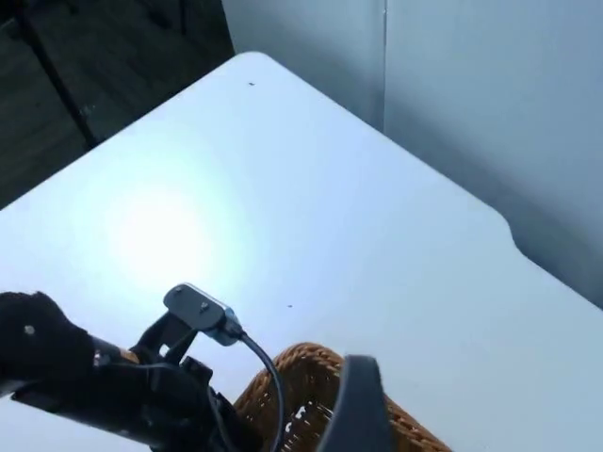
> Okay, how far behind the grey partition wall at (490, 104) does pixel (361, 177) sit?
Roughly 9.8 centimeters.
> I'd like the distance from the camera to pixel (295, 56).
Its depth is about 95.4 centimeters.
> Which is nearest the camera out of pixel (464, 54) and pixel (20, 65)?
Pixel (464, 54), I think.
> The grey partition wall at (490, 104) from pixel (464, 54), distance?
Roughly 6.4 centimeters.
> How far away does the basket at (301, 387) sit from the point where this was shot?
Around 53.7 centimeters.
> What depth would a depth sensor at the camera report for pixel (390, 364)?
Pixel (390, 364) sits about 60.9 centimeters away.
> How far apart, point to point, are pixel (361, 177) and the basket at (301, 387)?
About 31.9 centimeters, straight-line.
